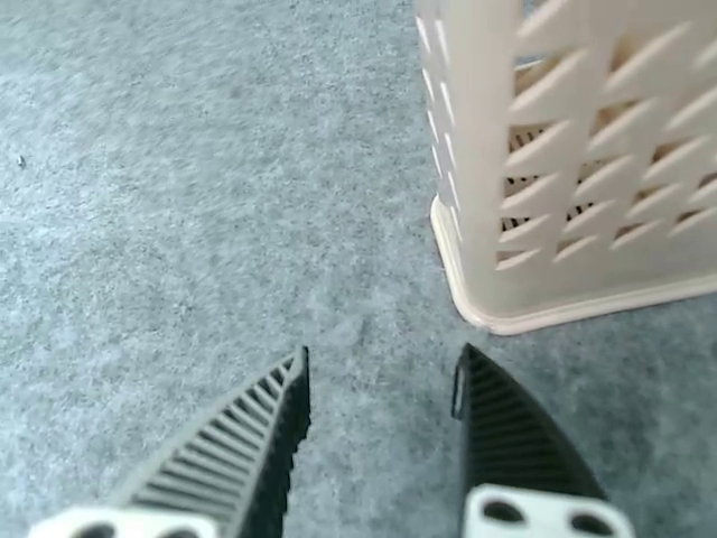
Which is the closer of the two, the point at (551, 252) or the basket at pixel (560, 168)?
The basket at pixel (560, 168) is closer to the camera.

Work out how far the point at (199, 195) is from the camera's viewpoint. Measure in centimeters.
Around 24.0 centimeters.

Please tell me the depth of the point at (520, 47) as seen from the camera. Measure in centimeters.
8.4 centimeters or so.

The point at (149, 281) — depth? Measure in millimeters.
The depth is 222 millimeters.

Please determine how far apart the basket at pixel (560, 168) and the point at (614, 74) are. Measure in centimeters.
The distance is about 2.5 centimeters.

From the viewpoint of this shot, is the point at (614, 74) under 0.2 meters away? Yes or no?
yes

